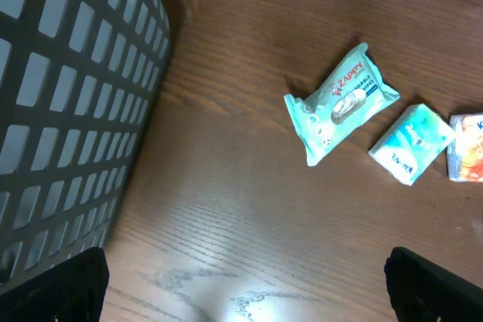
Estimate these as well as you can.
How much approach distance remains between the fingertips and the teal tissue pack near 353,95 in centimetres? Format: JSON Answer: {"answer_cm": 22.5}
lateral delta fingertips to the teal tissue pack near 353,95
Report lengths in centimetres. Format: JSON Positive means right. Answer: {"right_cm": 11.3}
Hand frame: the teal tissue pack near 353,95's up/down offset from the tool axis in centimetres? Format: JSON Count up as positive. Answer: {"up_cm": 0.3}
